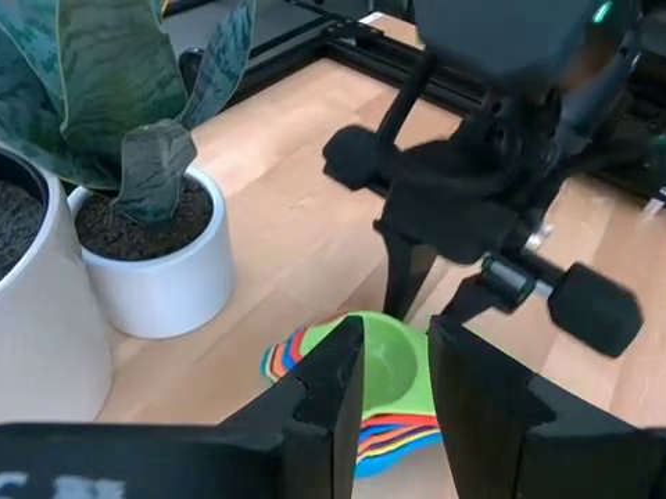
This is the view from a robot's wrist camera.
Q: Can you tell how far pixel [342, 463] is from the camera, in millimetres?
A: 68 mm
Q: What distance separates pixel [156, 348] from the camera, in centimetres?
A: 29.9 cm
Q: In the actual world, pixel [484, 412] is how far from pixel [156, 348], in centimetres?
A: 27.1 cm
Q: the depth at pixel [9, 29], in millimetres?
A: 181 mm
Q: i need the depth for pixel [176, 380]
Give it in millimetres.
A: 285 mm
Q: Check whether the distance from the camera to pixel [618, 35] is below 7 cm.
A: nope
